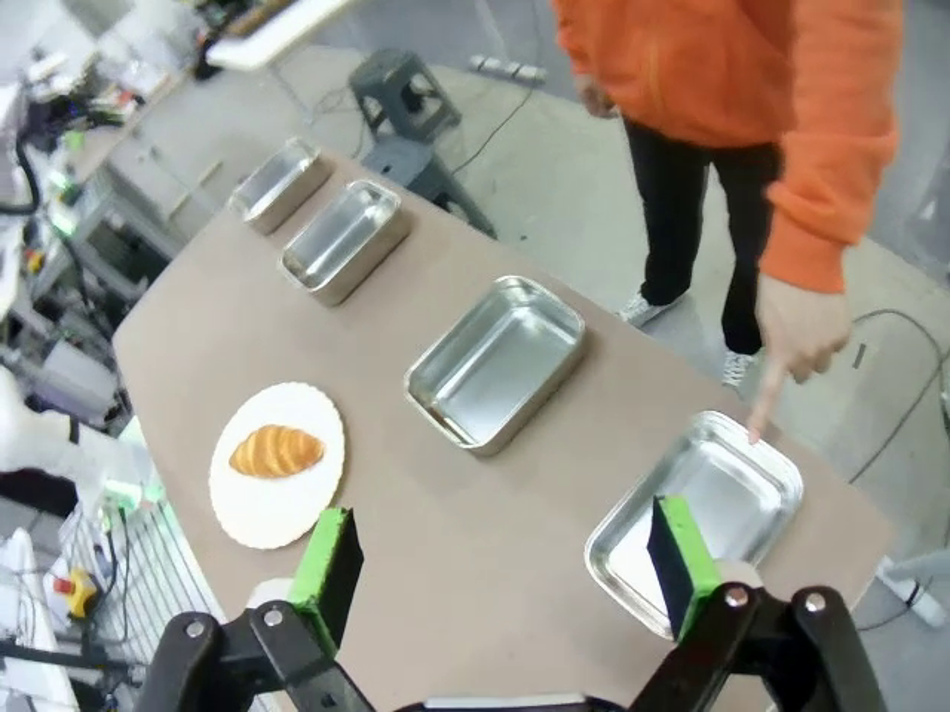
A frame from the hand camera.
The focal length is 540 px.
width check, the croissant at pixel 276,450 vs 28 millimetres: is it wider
yes

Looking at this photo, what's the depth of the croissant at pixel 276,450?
Roughly 60.9 centimetres from the viewpoint.

